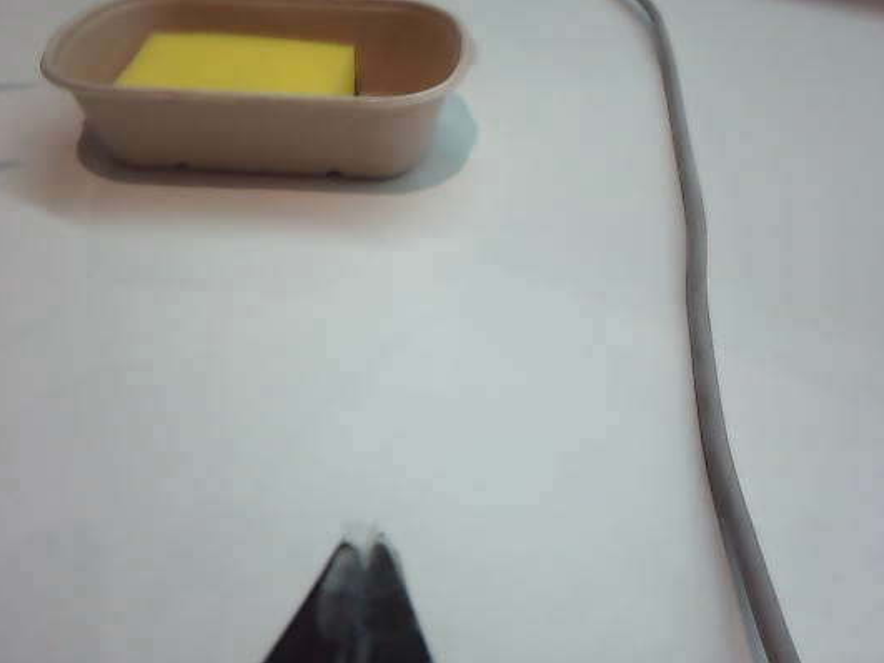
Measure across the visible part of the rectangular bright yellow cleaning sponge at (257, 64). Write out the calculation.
Physical size ~ 10.7 cm
Endpoints: (135, 58), (353, 70)
Size in the image = sqrt((353 - 135)**2 + (70 - 58)**2) = 218 px
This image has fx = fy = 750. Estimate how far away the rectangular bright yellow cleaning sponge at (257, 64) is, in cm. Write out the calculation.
Depth = focal length * physical size / size in the image = 750 * 10.7 / 218 = 36.8 cm
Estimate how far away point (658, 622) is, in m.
0.20
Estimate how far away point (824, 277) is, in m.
0.31
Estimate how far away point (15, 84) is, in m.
0.41
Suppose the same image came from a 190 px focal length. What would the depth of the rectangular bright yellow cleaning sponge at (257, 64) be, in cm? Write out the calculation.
Depth = focal length * physical size / size in the image = 190 * 10.7 / 218 = 9.3 cm
